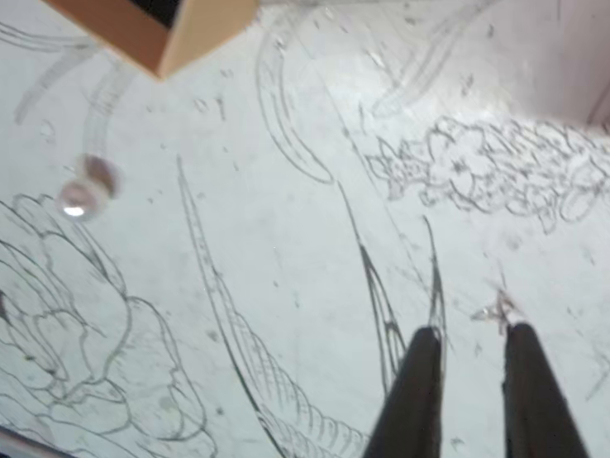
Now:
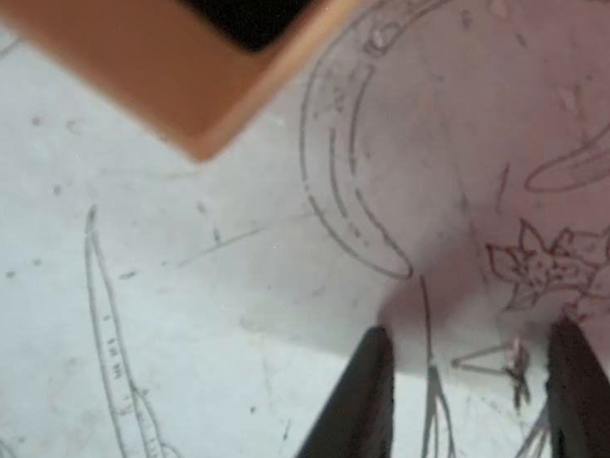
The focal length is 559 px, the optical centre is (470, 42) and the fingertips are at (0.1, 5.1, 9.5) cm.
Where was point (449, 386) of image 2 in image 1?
[375, 261]
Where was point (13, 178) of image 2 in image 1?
[144, 142]
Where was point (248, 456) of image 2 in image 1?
[281, 321]
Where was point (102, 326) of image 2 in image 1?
[194, 230]
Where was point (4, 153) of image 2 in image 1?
[139, 129]
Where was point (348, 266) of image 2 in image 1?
[300, 178]
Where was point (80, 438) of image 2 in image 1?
[196, 311]
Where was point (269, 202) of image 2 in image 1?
[254, 142]
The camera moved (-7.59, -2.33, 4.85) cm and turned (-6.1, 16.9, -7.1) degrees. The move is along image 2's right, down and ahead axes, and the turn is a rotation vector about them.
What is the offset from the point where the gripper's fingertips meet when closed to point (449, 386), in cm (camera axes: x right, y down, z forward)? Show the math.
In image 1: (375, 261)
Lens distortion: small
Corrected for the turn = (375, 261) rotated by (6.1, -16.9, 7.1) degrees = (172, 189)
Disparity in x = 172 - 449 = -277 px
Pixels from centre = 172 - 470 = -298 px
Depth = (focal length × move right - pixels from centre × move ahead) / disparity = (559 × (-7.59) - (-298) × 4.85) / (-277) = (-4242.81 - (-1445.3)) / (-277) = -2797.51 / (-277) = 10.1 cm
Right of the camera ≈ -0.4 cm
Down from the camera ≈ 5.8 cm
From the fingertips = (right, down, depth) - fingertips = (-0.4, 5.8, 10.1) - (0.1, 5.1, 9.5) = (-0.5, 0.7, 0.6) cm
Would the fingertips close on that exact spot? yes
